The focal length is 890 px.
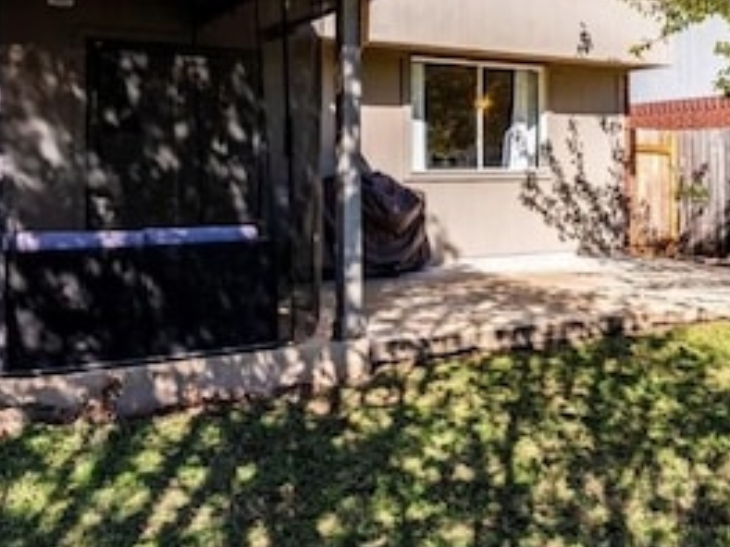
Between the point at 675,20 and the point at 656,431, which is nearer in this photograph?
the point at 656,431

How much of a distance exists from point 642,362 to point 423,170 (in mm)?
3929

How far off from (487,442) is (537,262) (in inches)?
225

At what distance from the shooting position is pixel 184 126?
815cm

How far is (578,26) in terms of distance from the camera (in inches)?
381

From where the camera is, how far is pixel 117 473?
4.34 meters

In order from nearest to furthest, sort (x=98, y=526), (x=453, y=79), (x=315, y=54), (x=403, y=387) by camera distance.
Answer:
1. (x=98, y=526)
2. (x=403, y=387)
3. (x=315, y=54)
4. (x=453, y=79)

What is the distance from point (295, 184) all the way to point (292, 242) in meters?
1.38

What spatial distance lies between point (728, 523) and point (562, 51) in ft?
22.5

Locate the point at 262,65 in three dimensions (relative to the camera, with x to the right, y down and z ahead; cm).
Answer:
(-93, -190, 793)

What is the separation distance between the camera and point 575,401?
5.33 metres

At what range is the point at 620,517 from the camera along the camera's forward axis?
3797mm

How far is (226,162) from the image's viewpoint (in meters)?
8.23

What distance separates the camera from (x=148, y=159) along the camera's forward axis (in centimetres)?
805

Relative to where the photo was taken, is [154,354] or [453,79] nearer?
[154,354]

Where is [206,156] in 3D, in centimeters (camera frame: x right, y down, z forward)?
(-145, -110, 820)

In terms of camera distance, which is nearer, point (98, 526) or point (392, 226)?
point (98, 526)

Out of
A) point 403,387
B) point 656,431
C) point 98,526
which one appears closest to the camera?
point 98,526

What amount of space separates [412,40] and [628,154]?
12.6ft

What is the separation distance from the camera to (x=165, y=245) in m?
5.39

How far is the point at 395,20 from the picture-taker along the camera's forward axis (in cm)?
853

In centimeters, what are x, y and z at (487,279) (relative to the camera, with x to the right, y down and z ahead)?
(123, 2, 896)

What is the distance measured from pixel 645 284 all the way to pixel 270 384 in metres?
4.63
